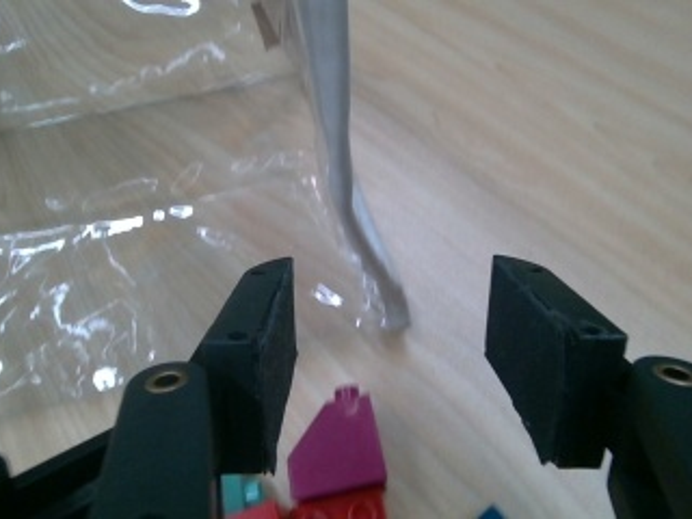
Operator: Work out how far the spot at (182, 202) is from the camera's viewpoint. Report lengths in metres. Round it. Tell me briefly.
Robot: Estimated at 0.26 m.
Operator: Please tell me the depth of the magenta brick seen at (338, 448) as seen from the camera. Report lengths in metres. Round it. Tell me briefly.
Robot: 0.17 m from the camera.
Operator: Which of the spot at (264, 202) and the spot at (16, 461) is the camera farther from? Tell me briefly.
Robot: The spot at (264, 202) is the farther one.
Operator: What's the range from the camera to the spot at (223, 148)? Report lengths in metres. Round it. Tell me briefly.
Robot: Approximately 0.28 m.
Operator: Depth reading at the spot at (496, 141)? Report lengths in metres. Round it. Tell me briefly.
Robot: It's 0.27 m away.
Operator: What's the range from the camera to the spot at (643, 48)? Report lengths in metres. Round it. Tell me briefly.
Robot: I'd estimate 0.30 m.
Operator: What depth does the camera see the spot at (16, 187) at? Report lengths in metres. Round it. Tell me briefly.
Robot: It's roughly 0.27 m from the lens.
